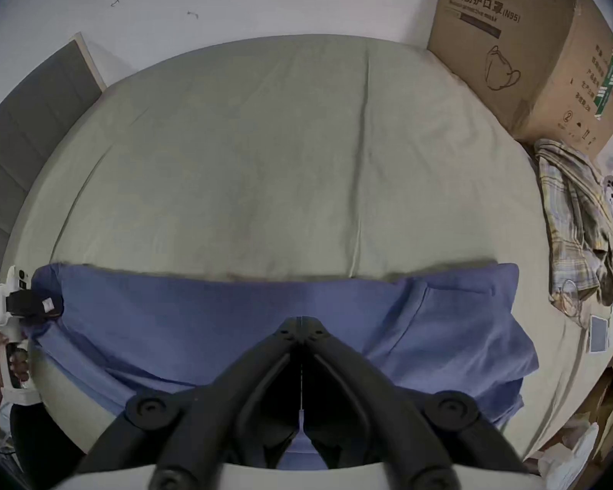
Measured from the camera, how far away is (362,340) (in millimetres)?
170

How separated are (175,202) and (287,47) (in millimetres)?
587

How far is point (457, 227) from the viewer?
21.6 cm

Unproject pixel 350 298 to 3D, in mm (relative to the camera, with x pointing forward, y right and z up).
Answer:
(186, 39, -47)

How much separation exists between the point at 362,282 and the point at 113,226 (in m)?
0.324

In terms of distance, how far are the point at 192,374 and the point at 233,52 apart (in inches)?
31.21

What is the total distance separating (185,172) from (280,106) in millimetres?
186

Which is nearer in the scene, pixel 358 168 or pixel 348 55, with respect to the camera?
pixel 358 168

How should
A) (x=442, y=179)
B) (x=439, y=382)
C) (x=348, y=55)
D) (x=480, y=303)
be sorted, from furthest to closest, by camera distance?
(x=348, y=55), (x=442, y=179), (x=480, y=303), (x=439, y=382)

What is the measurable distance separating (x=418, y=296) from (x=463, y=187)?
17.7 cm

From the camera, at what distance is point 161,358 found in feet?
0.528

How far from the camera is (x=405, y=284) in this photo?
0.189 m

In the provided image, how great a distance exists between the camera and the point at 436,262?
0.658 feet

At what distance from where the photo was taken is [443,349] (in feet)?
0.533

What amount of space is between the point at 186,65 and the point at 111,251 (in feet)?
2.130

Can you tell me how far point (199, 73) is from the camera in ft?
1.354

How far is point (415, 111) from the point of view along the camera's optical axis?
310mm

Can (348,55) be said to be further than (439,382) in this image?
Yes

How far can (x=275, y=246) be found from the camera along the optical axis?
0.689ft

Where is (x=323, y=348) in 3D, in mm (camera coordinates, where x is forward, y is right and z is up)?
(73, 6, -37)

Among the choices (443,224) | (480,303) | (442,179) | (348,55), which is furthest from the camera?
(348,55)

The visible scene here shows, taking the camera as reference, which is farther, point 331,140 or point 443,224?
point 331,140

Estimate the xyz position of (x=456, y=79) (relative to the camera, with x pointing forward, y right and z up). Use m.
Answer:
(0.411, 0.448, 0.473)
